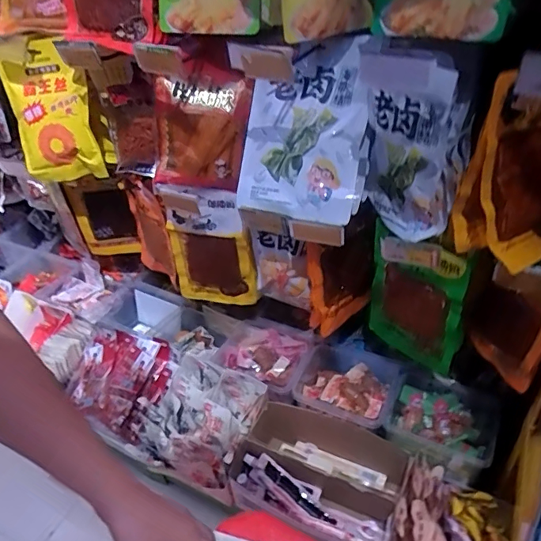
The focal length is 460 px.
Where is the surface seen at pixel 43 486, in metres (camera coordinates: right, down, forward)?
(-0.569, 0.543, 1.165)

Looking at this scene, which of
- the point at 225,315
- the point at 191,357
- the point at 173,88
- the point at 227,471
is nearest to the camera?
the point at 173,88

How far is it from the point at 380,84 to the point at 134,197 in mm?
621

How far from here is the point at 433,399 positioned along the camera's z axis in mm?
925

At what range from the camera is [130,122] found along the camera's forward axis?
91.1 cm

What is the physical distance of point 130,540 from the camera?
0.389m

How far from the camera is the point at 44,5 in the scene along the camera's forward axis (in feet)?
2.724

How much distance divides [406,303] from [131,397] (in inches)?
24.64

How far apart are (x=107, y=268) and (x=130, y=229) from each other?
242mm

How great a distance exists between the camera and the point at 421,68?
1.700 ft

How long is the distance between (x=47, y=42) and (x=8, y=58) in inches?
3.69

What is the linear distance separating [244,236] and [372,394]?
0.435 meters

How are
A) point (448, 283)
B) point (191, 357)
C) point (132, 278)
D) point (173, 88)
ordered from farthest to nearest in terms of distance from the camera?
point (132, 278) > point (191, 357) > point (173, 88) > point (448, 283)

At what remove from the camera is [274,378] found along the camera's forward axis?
1.039 metres

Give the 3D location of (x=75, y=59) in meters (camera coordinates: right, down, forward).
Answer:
(-0.327, -0.354, 0.771)

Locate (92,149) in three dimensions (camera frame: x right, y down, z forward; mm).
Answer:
(-353, -241, 914)

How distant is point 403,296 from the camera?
80.4 cm

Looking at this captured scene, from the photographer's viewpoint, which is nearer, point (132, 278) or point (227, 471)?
point (227, 471)

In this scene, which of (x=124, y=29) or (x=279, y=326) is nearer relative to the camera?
(x=124, y=29)

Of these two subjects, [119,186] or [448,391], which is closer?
[448,391]

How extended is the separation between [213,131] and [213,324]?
23.15 inches

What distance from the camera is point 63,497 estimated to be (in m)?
1.155

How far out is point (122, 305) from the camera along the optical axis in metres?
1.341
